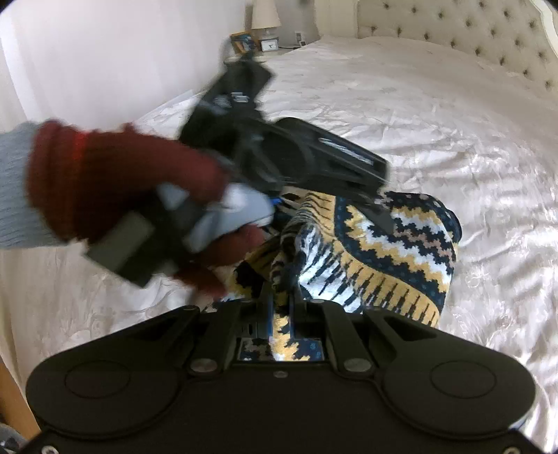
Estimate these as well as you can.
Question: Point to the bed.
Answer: (x=435, y=115)

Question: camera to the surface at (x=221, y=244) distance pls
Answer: 16.3 centimeters

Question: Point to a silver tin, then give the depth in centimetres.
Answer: I can't find the silver tin in this picture.

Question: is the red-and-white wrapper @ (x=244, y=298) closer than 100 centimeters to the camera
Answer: The camera can't see the red-and-white wrapper from here.

